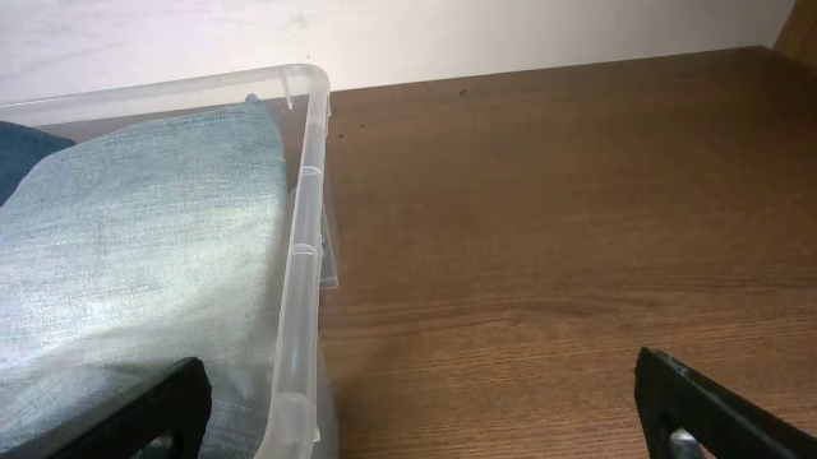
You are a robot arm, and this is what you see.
Projected onto the approach axis, the distance from the fingertips to the denim near 143,214 comes to 11.2 centimeters.
In this image, the denim near 143,214 sits on the gripper's left.
